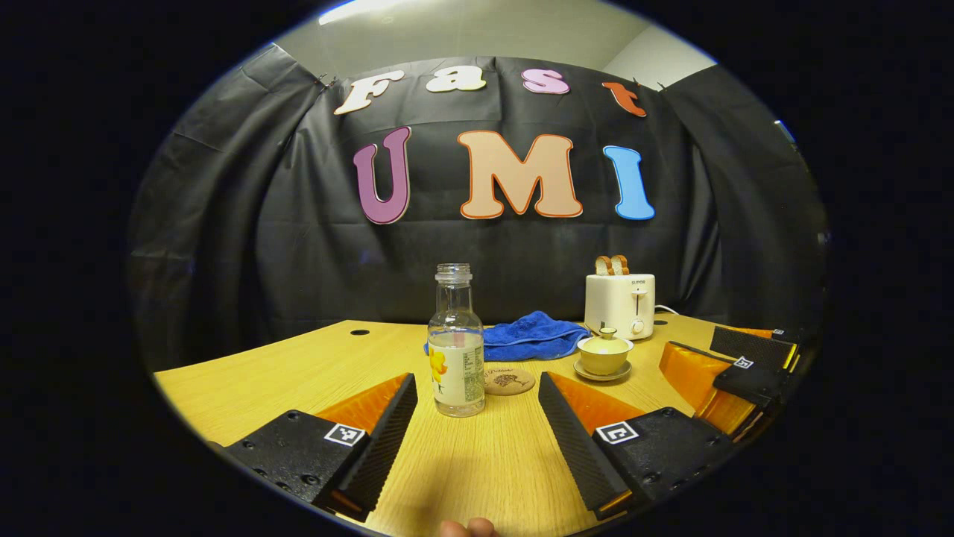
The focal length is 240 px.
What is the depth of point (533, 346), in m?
0.424
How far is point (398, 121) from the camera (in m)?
0.606
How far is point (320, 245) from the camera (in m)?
0.639
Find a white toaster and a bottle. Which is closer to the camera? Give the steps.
White toaster: at (621, 295), depth ≈ 41.4 cm
Bottle: at (455, 327), depth ≈ 22.9 cm
Depths: 22.9 < 41.4
Closer to the camera: bottle
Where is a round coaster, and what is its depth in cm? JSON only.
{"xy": [508, 381], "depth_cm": 32.6}
